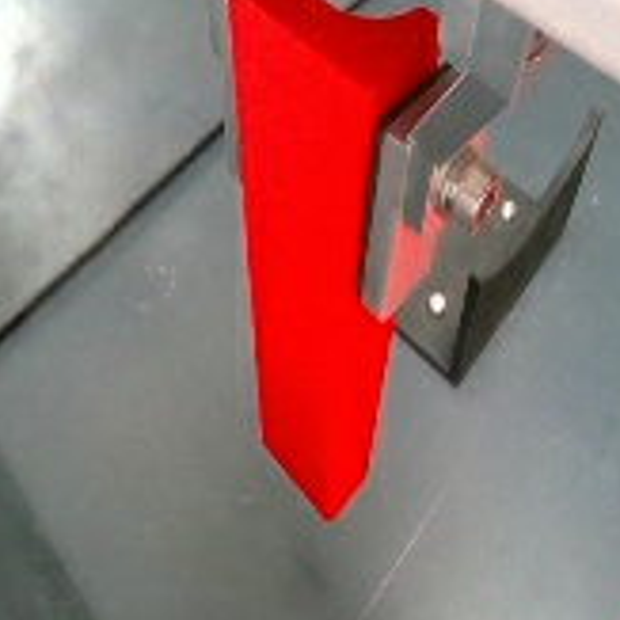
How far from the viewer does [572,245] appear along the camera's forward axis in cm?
38.9

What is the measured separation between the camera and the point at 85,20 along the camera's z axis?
15.61 inches

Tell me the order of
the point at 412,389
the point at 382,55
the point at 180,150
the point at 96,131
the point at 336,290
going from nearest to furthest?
the point at 382,55, the point at 336,290, the point at 412,389, the point at 96,131, the point at 180,150

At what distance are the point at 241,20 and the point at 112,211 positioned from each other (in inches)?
11.44

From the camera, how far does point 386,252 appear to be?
133 millimetres

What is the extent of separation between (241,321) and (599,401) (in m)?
0.21

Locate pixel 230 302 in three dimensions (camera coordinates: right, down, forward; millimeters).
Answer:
(-51, -4, 380)

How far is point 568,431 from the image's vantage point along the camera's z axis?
331 mm

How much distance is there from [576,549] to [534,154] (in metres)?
0.21

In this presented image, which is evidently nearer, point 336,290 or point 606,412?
point 336,290

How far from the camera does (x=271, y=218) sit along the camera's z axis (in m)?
0.16

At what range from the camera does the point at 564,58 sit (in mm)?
473

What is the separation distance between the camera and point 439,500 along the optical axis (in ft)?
1.04

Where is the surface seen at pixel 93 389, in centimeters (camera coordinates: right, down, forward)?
(-13.1, 3.6, 35.4)

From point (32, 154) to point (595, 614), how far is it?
0.38 metres

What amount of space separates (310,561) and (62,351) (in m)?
0.18

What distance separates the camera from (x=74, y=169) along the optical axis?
39.0 cm

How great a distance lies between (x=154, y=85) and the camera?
0.42 meters

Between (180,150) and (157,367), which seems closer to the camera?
(157,367)

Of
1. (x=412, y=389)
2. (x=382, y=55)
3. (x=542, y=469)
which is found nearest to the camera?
(x=382, y=55)

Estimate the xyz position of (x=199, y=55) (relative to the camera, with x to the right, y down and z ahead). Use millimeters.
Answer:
(-81, -140, 436)

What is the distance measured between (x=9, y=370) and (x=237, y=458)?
154 mm

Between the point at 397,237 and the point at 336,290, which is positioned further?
the point at 336,290
